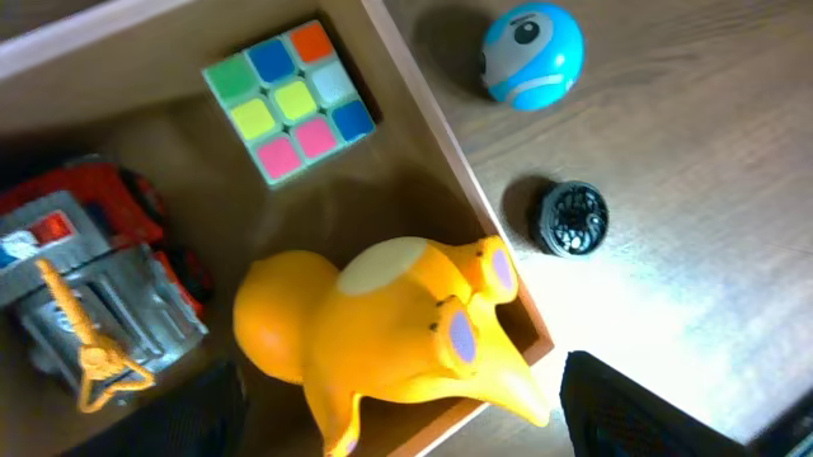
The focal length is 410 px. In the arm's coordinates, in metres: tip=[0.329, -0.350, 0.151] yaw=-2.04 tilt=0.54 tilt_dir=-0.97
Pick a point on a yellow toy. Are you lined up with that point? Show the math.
Yellow toy: pixel (382, 330)
Where the gripper would land: (366, 329)
Offset right in the image ≈ 0.005 m
Offset up in the image ≈ 0.000 m
Image right, in the arm's axes = (cos(yaw), sin(yaw)) = (cos(-2.04), sin(-2.04)) = (-0.452, -0.892)
Image up, in the arm's axes = (-sin(yaw), cos(yaw)) = (0.892, -0.452)
Move = offset right * image right + offset up * image up = 0.005 * (-0.452, -0.892) + 0.000 * (0.892, -0.452) = (-0.002, -0.004) m
Target = tip + move = (0.329, -0.350) + (-0.002, -0.004) = (0.327, -0.354) m
Distance to move = sqrt((-0.002)^2 + (-0.004)^2) = 0.004 m
Lined up (within 0.02 m)? 0.004 < 0.02, so yes
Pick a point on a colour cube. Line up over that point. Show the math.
Colour cube: pixel (283, 89)
Where the gripper would land: (366, 329)
Offset right in the image ≈ -0.029 m
Offset up in the image ≈ 0.097 m
Image right, in the arm's axes = (cos(yaw), sin(yaw)) = (cos(-2.04), sin(-2.04)) = (-0.452, -0.892)
Image up, in the arm's axes = (-sin(yaw), cos(yaw)) = (0.892, -0.452)
Move = offset right * image right + offset up * image up = -0.029 * (-0.452, -0.892) + 0.097 * (0.892, -0.452) = (0.100, -0.018) m
Target = tip + move = (0.329, -0.350) + (0.100, -0.018) = (0.429, -0.368) m
Distance to move = sqrt(0.100^2 + (-0.018)^2) = 0.102 m
Lined up before moving (within 0.02 m)? 0.102 >= 0.02, so no
